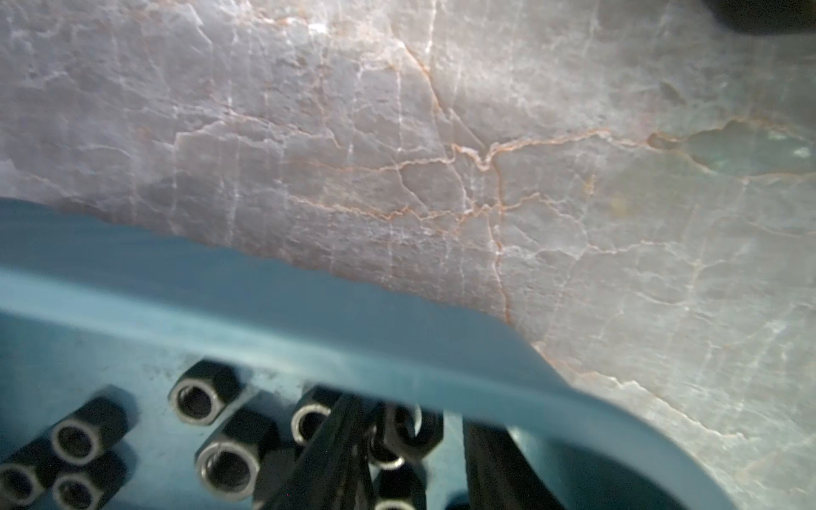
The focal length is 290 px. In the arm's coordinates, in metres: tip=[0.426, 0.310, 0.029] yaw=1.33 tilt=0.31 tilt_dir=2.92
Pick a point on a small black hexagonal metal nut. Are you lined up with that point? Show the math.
Small black hexagonal metal nut: at (86, 487)
Where the gripper would land: (410, 389)
Offset right in the picture ≈ -0.119 m
Offset up in the picture ≈ -0.032 m
Picture right, in the arm's axes = (cos(yaw), sin(yaw)) = (cos(1.33), sin(1.33)) = (0.238, 0.971)
Picture up, in the arm's axes = (-sin(yaw), cos(yaw)) = (-0.971, 0.238)
Move = offset right × picture right + offset up × picture up = -0.119 × (0.238, 0.971) + (-0.032) × (-0.971, 0.238) = (0.003, -0.123) m
New position = tip + move = (0.426, 0.310) + (0.003, -0.123) = (0.429, 0.187) m
Distance to move = √(0.003² + (-0.123)²) = 0.123 m
Lined up (within 0.02 m)? 0.123 ≥ 0.02, so no
